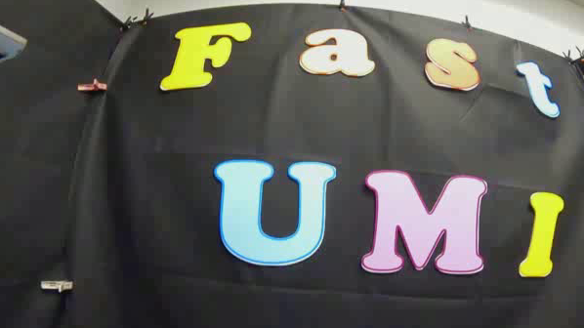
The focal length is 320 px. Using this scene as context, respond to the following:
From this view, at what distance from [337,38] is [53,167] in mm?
943

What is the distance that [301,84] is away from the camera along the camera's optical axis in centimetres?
91.4

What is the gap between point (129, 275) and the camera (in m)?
0.75

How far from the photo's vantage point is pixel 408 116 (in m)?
0.88

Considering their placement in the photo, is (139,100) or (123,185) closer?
(123,185)

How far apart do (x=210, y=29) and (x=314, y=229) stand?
83.0cm

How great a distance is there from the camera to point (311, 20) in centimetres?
99.8

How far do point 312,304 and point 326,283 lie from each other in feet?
0.23

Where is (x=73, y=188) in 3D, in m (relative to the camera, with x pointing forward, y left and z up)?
(0.770, 0.629, -0.037)

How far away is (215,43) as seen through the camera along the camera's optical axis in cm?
97.1

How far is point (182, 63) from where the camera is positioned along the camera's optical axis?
94.2 centimetres

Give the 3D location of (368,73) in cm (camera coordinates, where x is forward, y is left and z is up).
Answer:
(92.8, -22.1, 32.6)

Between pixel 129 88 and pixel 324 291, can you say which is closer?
pixel 324 291

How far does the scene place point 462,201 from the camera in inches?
31.25

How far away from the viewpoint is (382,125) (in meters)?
0.87

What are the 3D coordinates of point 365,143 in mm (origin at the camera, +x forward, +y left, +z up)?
(858, -197, 70)

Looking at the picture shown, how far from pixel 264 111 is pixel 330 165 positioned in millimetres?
251

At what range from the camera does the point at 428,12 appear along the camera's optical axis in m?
1.03

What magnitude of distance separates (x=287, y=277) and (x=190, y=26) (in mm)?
994

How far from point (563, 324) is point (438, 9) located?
140.3cm
